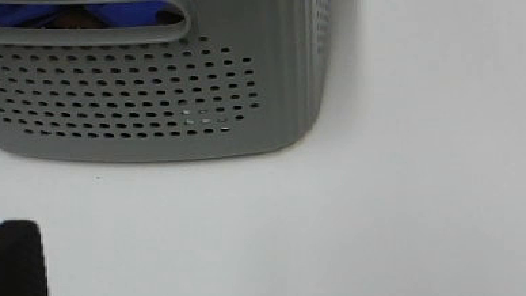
Moving sideways at a steady speed, the grey perforated basket at 147,84 would exit the picture slowest by heading which way, left or right? -> right
If you pull the grey perforated basket at 147,84 toward the centre of the photo, on which side of it are you, left or right? -> right
